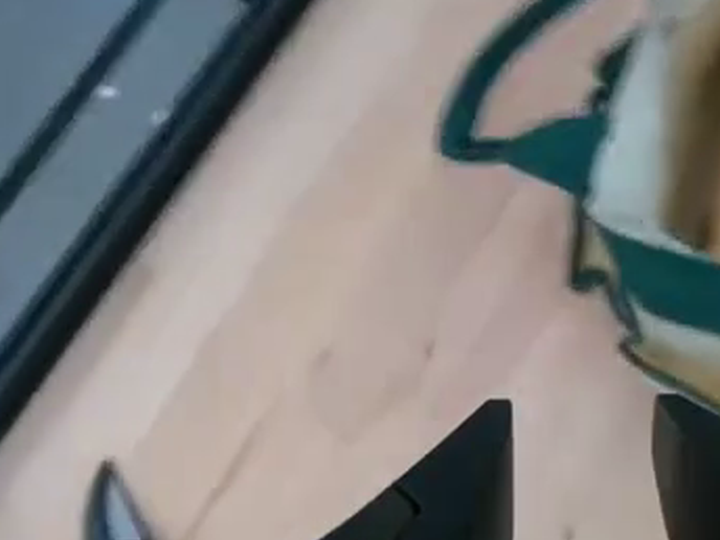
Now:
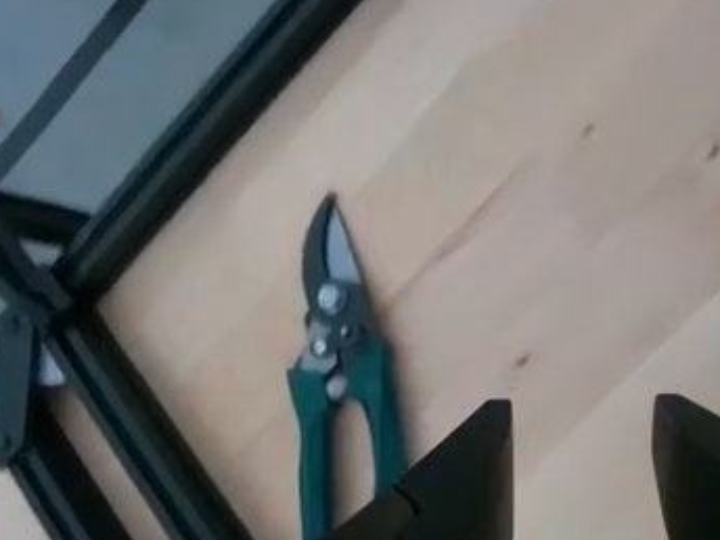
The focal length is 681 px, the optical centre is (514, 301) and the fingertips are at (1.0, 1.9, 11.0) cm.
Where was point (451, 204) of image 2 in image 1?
[218, 445]
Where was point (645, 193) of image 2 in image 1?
[381, 398]
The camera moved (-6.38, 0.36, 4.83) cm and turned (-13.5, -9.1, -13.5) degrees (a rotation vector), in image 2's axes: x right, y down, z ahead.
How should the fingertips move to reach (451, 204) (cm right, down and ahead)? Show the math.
Same point in image 1: (218, 445)
Lens distortion: small
Corrected for the turn = (218, 445) rotated by (13.5, 9.1, 13.5) degrees = (336, 224)
Parallax in x = 336 − 451 = -115 px
Pixels from centre = 336 − 514 = -178 px
Depth = (focal length × move right − pixels from centre × move ahead) ÷ parallax = (681 × (-6.38) − (-178) × 4.83) ÷ (-115) = (-4344.78 − (-859.74)) ÷ (-115) = -3485.04 ÷ (-115) = 30.3 cm
Right of the camera = (x − centre x) × depth ÷ focal length = (451 − 514) × 30.3 ÷ 681 = -2.8 cm
Down from the camera = (y − centre y) × depth ÷ focal length = (204 − 301) × 30.3 ÷ 681 = -4.3 cm
From the fingertips = (right, down, depth) − fingertips = (-2.8, -4.3, 30.3) − (1.0, 1.9, 11.0) = (-3.8, -6.2, 19.3) cm
Between the fingers? no
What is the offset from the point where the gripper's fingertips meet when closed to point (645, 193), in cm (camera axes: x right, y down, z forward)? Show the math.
Same point in image 1: (381, 398)
Lens distortion: small
Corrected for the turn = (381, 398) rotated by (13.5, 9.1, 13.5) degrees = (491, 217)
Parallax in x = 491 − 645 = -154 px
Pixels from centre = 491 − 514 = -23 px
Depth = (focal length × move right − pixels from centre × move ahead) ÷ parallax = (681 × (-6.38) − (-23) × 4.83) ÷ (-154) = (-4344.78 − (-111.09)) ÷ (-154) = -4233.69 ÷ (-154) = 27.5 cm
Right of the camera = (x − centre x) × depth ÷ focal length = (645 − 514) × 27.5 ÷ 681 = 5.3 cm
Down from the camera = (y − centre y) × depth ÷ focal length = (193 − 301) × 27.5 ÷ 681 = -4.4 cm
From the fingertips = (right, down, depth) − fingertips = (5.3, -4.4, 27.5) − (1.0, 1.9, 11.0) = (4.3, -6.3, 16.5) cm
Between the fingers? no
